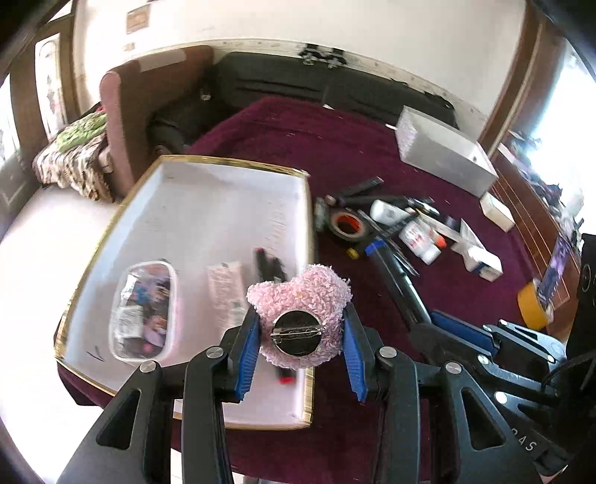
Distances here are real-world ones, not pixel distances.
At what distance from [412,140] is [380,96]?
110.7cm

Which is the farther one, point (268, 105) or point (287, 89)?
point (287, 89)

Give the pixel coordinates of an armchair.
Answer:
[123,112]

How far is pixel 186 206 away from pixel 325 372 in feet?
0.870

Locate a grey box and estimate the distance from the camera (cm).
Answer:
(443,153), 43.9 cm

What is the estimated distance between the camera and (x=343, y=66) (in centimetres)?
116.8

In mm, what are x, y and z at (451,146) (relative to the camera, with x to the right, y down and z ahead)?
(490, -336, 553)

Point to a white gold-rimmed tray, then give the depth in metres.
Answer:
[209, 201], 0.294 metres

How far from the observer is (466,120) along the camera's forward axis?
1.239 meters

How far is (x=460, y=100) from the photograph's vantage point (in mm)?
1152

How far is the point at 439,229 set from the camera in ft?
1.115

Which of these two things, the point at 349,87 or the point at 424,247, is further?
the point at 349,87

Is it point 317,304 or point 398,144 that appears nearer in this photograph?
point 317,304

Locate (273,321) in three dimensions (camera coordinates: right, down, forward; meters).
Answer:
(-0.011, 0.032, 0.101)

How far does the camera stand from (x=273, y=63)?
1.132 metres

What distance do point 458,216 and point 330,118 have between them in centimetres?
44.9

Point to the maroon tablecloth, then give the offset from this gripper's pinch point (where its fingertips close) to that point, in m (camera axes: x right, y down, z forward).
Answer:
(335, 149), offset (0.084, -0.262, 0.339)

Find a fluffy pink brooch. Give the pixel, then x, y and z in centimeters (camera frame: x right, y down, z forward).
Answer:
[300, 298], at (0.1, 2.2, 10.5)

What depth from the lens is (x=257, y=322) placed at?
0.101m

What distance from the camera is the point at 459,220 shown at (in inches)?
16.04

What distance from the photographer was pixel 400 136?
21.10 inches

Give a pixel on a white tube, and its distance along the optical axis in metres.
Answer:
(227, 290), 0.214 metres

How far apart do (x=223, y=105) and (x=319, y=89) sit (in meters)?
0.670
